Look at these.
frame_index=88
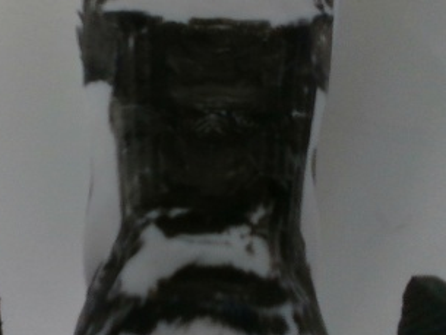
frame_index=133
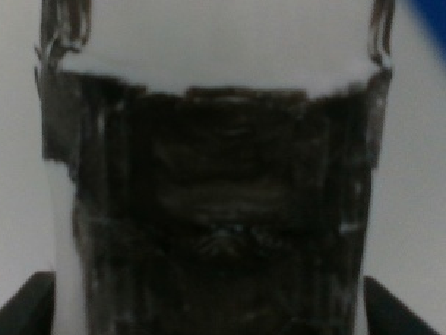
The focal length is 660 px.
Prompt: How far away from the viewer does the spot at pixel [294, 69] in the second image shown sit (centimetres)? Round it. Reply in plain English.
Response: About 7 cm.

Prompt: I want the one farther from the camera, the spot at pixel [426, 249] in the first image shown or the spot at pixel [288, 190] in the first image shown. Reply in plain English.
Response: The spot at pixel [426, 249] in the first image shown sits farther back.

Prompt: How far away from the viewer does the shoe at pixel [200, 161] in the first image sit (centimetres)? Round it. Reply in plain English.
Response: About 11 cm.

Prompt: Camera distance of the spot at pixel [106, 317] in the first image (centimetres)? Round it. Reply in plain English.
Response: Its depth is about 10 cm.

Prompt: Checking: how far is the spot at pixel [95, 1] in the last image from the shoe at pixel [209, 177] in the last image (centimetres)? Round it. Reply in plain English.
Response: Roughly 2 cm in a straight line.

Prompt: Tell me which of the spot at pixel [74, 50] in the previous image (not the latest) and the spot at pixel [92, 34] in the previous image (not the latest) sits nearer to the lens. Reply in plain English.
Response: That would be the spot at pixel [92, 34] in the previous image (not the latest).

